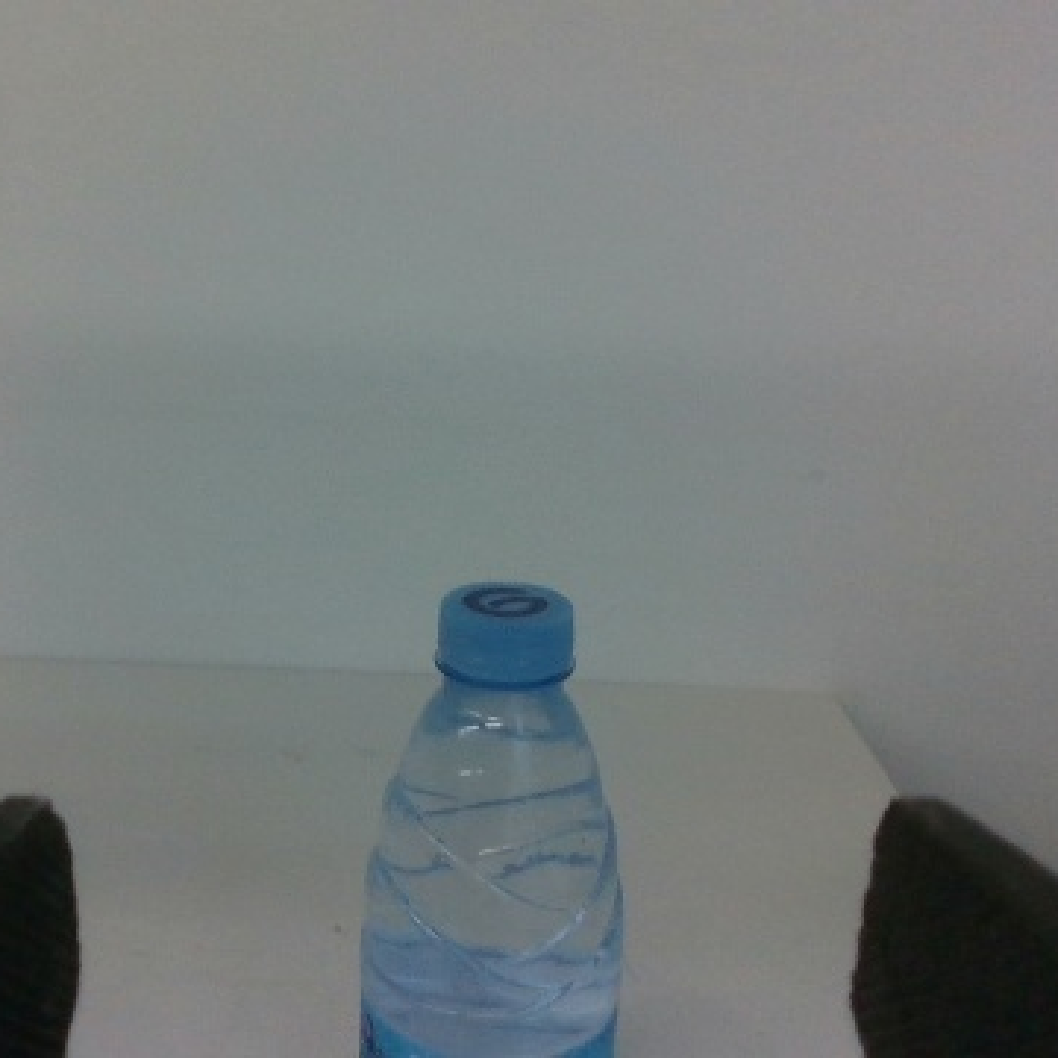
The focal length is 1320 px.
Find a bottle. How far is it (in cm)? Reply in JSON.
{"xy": [498, 894], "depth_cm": 30.0}
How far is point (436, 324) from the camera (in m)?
0.599
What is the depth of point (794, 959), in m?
0.444
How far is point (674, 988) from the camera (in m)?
0.427
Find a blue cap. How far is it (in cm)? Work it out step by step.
Position in the image: (504, 648)
Edges: (439, 634), (571, 634)
Size in pixels = 571 − 439 = 132 px
True size ≈ 3.0 cm
Depth = focal length × true size / size in pixels = 1320 × 3.0 / 132 = 30.0 cm
